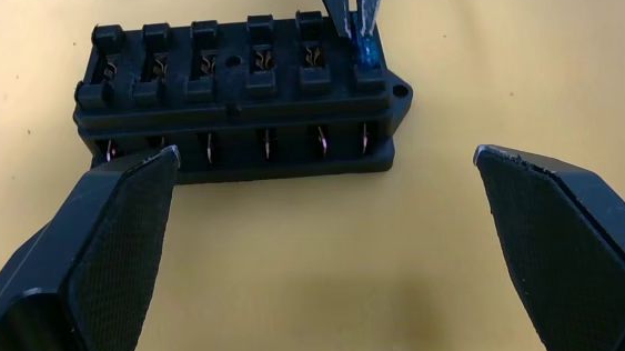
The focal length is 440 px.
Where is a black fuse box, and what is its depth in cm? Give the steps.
Location: (262, 98)
Opposite edges: (76, 109), (409, 87)
Apparent size = √((409 - 76)² + (109 - 87)²) = 334 px
Physical size ≈ 10.1 cm
Distance = focal length × physical size / apparent size = 440 × 10.1 / 334 = 13.3 cm
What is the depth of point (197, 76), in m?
0.132
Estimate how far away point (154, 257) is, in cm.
8.6
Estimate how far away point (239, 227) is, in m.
0.128
